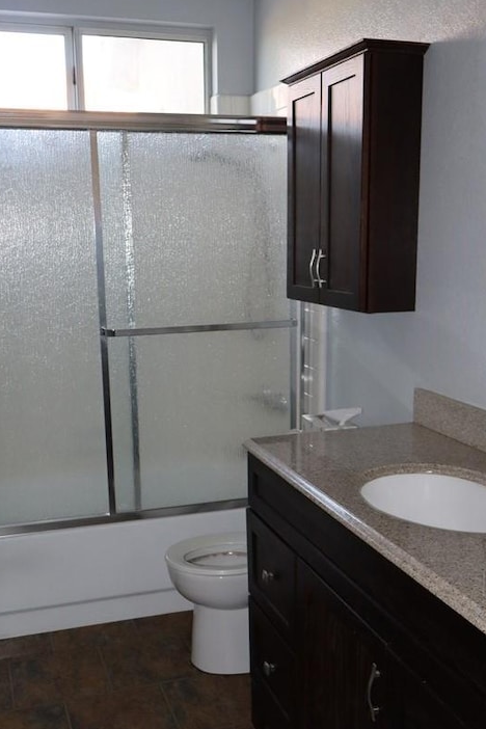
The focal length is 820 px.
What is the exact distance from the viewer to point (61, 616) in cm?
305

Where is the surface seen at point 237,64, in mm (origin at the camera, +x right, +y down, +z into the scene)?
(-25, -1359, 3829)

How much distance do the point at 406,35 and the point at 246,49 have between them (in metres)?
1.52

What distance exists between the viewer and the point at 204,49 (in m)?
3.90

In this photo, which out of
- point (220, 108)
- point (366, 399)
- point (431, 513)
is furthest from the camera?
point (220, 108)

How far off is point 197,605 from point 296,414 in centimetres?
95

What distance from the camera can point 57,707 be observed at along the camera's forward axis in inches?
98.8

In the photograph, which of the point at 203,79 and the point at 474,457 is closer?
the point at 474,457

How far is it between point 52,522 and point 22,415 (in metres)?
0.42

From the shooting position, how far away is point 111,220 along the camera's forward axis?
2.97 meters

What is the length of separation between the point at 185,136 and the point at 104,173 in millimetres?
325

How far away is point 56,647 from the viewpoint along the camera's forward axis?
9.56 ft

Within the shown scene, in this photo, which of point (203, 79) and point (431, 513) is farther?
point (203, 79)

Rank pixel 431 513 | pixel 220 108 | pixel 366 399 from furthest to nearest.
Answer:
1. pixel 220 108
2. pixel 366 399
3. pixel 431 513

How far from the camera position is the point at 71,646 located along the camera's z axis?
2.92 m

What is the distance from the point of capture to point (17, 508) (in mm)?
3008

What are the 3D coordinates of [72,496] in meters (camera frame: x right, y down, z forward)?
(-0.64, 0.50, 3.07)

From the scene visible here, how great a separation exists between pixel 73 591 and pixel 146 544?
0.32 meters

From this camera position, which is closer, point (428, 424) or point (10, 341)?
point (428, 424)

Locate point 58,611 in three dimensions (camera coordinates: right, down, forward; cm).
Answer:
(-69, 92, 305)

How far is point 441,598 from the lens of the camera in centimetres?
131

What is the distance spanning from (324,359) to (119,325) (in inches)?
30.6

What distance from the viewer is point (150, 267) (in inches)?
120
